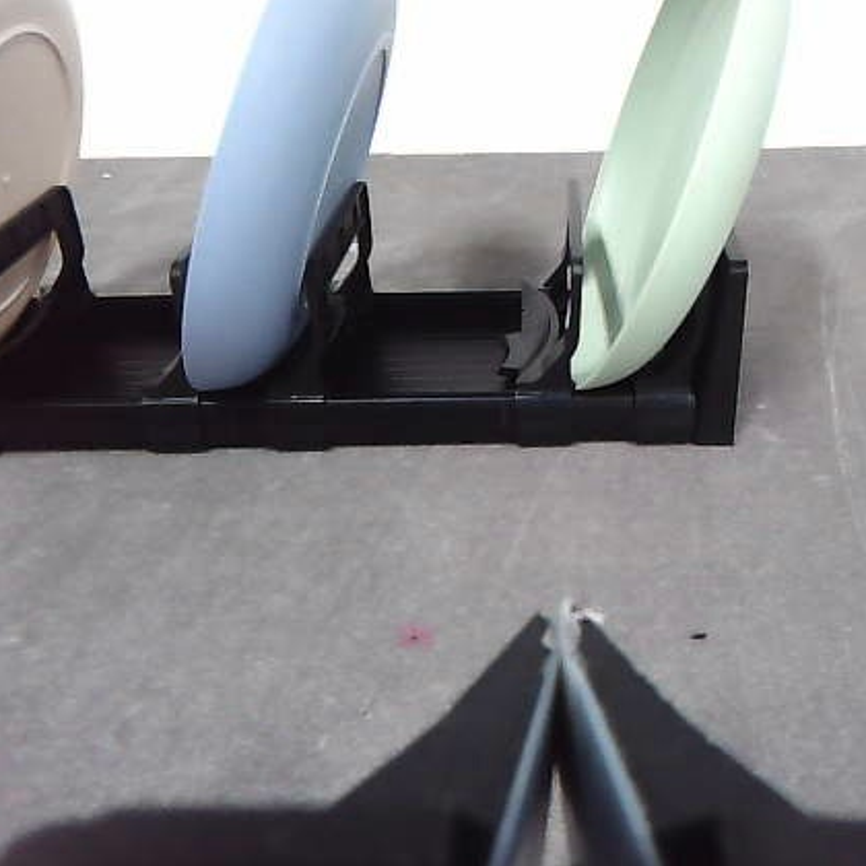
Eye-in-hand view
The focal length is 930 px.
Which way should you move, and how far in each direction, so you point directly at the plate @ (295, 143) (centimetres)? left 8.7 / up 5.8
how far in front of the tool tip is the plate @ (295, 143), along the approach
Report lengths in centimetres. 19.8
